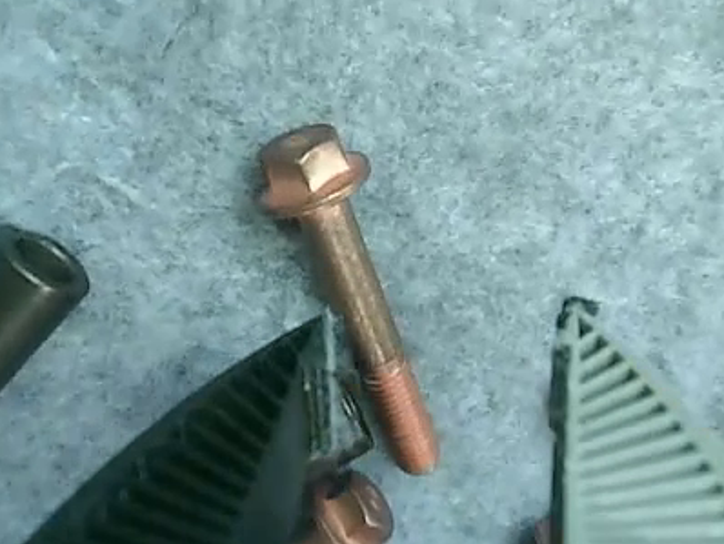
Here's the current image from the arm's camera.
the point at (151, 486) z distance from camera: 93 millimeters.
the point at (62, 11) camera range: 133 millimeters.
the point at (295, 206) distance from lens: 137 millimeters.
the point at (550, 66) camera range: 151 millimeters.
